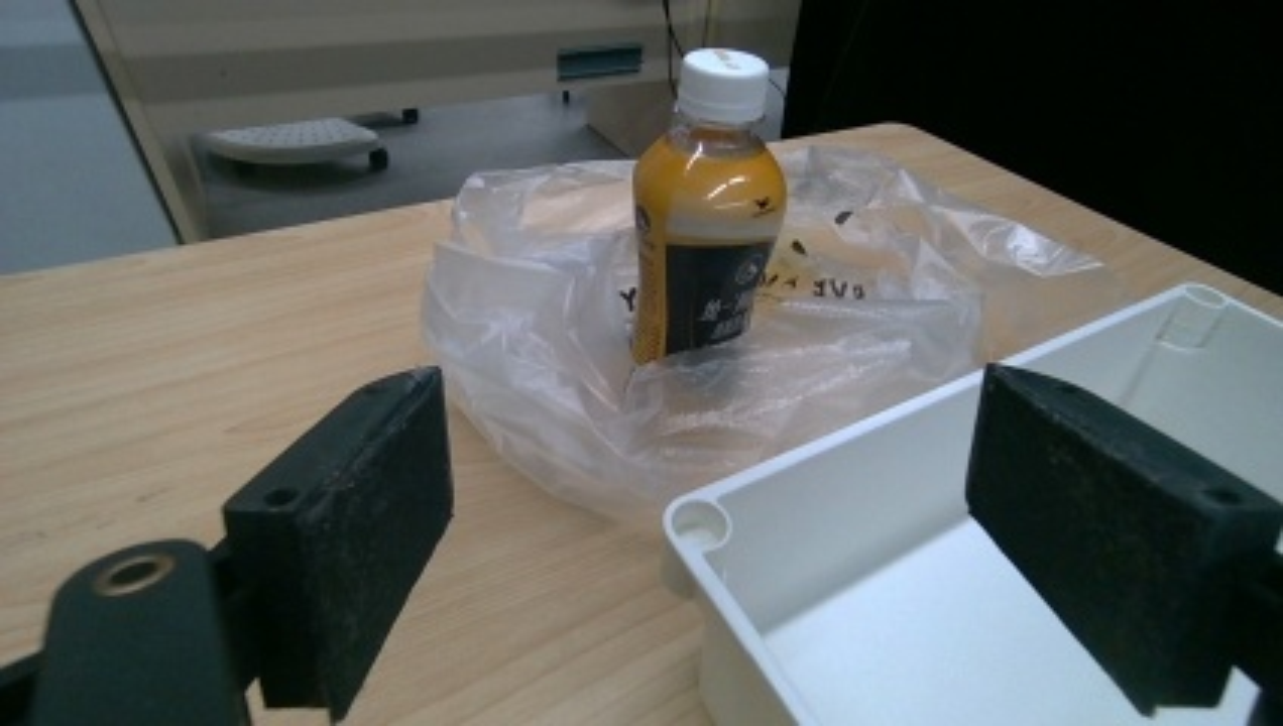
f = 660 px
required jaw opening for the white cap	0.029 m
